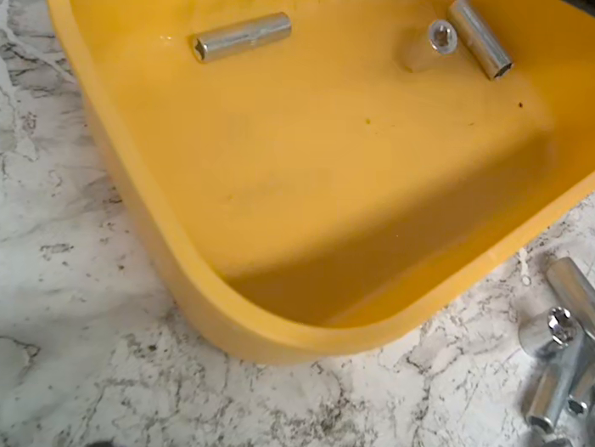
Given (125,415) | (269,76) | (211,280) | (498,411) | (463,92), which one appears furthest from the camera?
(463,92)

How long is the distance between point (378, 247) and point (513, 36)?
14.7 cm

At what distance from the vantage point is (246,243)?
0.714 feet

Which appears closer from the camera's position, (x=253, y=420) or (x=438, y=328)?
(x=253, y=420)

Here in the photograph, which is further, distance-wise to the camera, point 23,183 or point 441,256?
point 441,256

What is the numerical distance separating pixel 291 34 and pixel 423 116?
0.07m

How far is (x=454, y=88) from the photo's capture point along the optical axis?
282mm

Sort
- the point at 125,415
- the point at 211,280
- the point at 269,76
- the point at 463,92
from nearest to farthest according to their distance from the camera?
the point at 211,280 < the point at 125,415 < the point at 269,76 < the point at 463,92

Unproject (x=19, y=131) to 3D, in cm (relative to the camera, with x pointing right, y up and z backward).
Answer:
(-9.4, 3.1, -21.1)

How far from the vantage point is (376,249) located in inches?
9.17

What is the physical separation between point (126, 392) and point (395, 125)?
149 mm

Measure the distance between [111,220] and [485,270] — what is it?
126 mm

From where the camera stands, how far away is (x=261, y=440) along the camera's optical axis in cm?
19.6

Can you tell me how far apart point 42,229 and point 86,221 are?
0.01m

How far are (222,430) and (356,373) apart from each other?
0.163 feet

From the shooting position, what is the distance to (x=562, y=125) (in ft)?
0.93

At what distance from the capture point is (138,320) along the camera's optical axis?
199 mm

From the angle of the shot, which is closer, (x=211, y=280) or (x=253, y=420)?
(x=211, y=280)

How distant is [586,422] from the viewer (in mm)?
234

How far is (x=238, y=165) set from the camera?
0.23 metres

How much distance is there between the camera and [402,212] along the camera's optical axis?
24.4cm

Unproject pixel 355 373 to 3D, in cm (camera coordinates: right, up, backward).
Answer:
(2.3, -4.9, -21.3)

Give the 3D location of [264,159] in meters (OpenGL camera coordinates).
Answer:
(-0.012, 0.025, -0.233)
